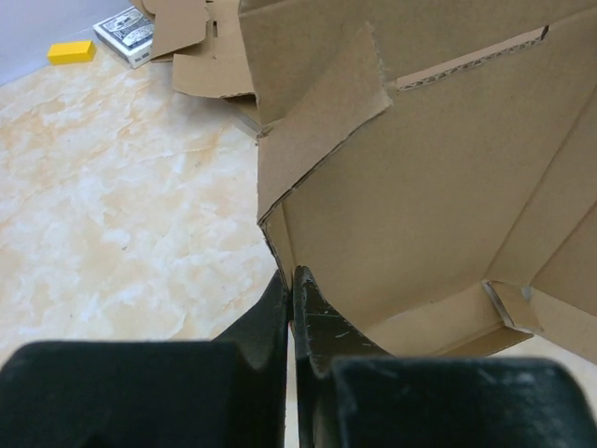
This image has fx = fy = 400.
Between pixel (444, 37) and pixel (20, 20), the one lying at greater depth is pixel (20, 20).
Between pixel (261, 273) and pixel (475, 212), the one lying at greater depth is pixel (261, 273).
Between pixel (220, 112) and pixel (242, 424), the one lying at greater depth is pixel (220, 112).
In the real scene, pixel (220, 112) and pixel (475, 212) are separated by 30.5 cm, point to point.
From the viewpoint of this photo, pixel (250, 264) is 31.4 cm away.
Between pixel (20, 20) and pixel (261, 273), the distance is 42.7 cm.
distance from pixel (250, 264) to pixel (242, 424) is roughly 27.9 cm
